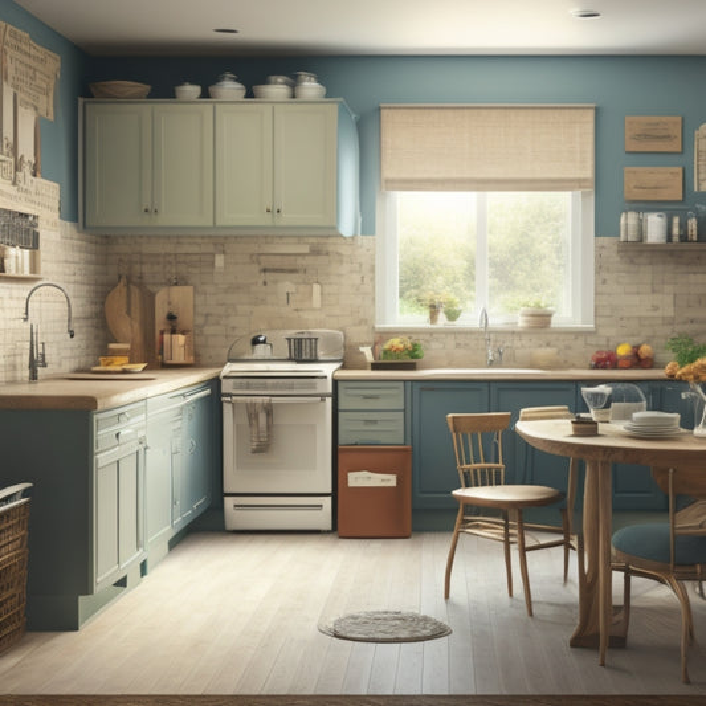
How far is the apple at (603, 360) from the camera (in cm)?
657.8
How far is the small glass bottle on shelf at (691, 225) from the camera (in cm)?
653.5
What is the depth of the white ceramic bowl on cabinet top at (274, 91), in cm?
637.9
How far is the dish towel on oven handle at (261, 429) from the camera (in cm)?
610.9
